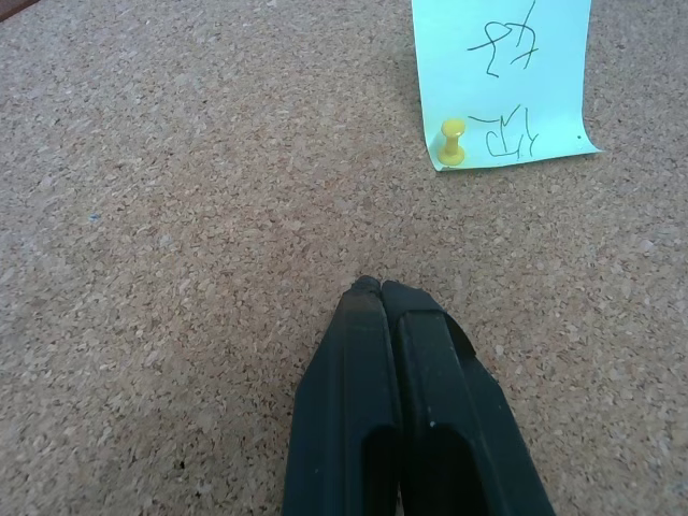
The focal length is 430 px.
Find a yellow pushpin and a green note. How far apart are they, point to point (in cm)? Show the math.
Yellow pushpin: pixel (453, 155), depth ≈ 12.6 cm
Green note: pixel (502, 61), depth ≈ 12.8 cm
Gap across the image ≈ 3.3 cm
Depth gap = 12.8 - 12.6 = 0.2 cm
Distance = √(gap across the image² + depth gap²) = √(3.3² + 0.2²) = 3.3 cm
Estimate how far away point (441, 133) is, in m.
0.132
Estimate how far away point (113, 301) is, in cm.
10.5
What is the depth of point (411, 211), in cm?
11.9
